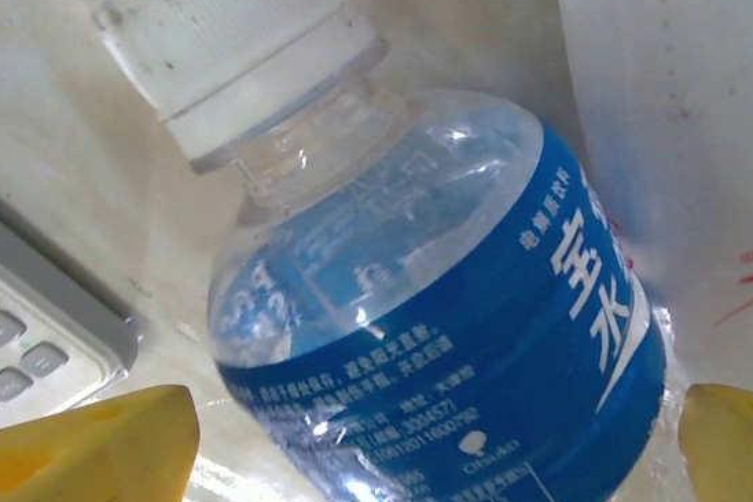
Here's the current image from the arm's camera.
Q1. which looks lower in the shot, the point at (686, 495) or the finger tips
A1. the point at (686, 495)

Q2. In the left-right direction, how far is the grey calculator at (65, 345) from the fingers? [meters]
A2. 0.088 meters to the left

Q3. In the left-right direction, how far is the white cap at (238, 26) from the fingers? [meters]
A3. 0.023 meters to the left

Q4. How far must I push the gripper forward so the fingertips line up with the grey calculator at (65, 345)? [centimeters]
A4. approximately 3.2 centimeters

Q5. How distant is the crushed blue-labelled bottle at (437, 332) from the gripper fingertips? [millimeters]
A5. approximately 39 millimeters

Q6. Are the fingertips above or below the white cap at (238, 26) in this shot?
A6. below

